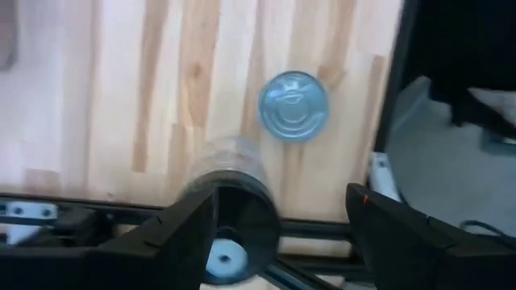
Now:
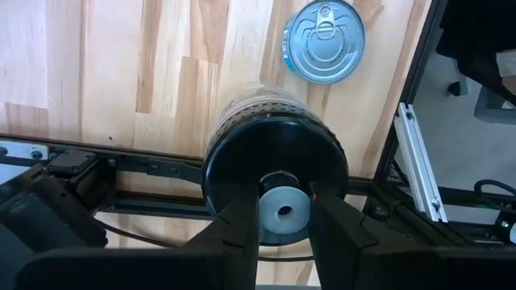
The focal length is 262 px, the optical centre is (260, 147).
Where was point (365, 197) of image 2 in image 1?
[348, 243]
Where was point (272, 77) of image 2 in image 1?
[250, 135]
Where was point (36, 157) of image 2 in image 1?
[46, 216]
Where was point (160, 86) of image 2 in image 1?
[153, 149]
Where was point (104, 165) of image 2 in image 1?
[102, 221]
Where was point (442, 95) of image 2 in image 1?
[445, 126]
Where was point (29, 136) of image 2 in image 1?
[43, 196]
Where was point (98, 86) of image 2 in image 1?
[101, 151]
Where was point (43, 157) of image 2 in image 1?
[52, 215]
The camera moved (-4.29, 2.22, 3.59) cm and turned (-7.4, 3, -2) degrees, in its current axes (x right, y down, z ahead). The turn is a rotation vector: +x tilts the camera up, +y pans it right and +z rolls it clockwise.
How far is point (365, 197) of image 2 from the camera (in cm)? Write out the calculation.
Same point in image 1: (348, 243)
Lens distortion: small
Corrected for the turn = (348, 243) rotated by (7.4, -3, 2) degrees = (327, 208)
Disparity in x = 327 - 365 = -38 px
Pixels from centre = 327 - 260 = 67 px
Depth = (focal length * move right - pixels from centre * move ahead) / disparity = (262 * (-4.29) - 67 * 3.59) / (-38) = (-1123.98 - 240.53) / (-38) = -1364.51 / (-38) = 35.9 cm
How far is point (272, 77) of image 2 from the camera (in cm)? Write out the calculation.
Same point in image 1: (250, 135)
Lens distortion: small
Corrected for the turn = (250, 135) rotated by (7.4, -3, 2) degrees = (237, 100)
Disparity in x = 237 - 272 = -35 px
Pixels from centre = 237 - 260 = -23 px
Depth = (focal length * move right - pixels from centre * move ahead) / disparity = (262 * (-4.29) - (-23) * 3.59) / (-35) = (-1123.98 - (-82.57)) / (-35) = -1041.41 / (-35) = 29.8 cm
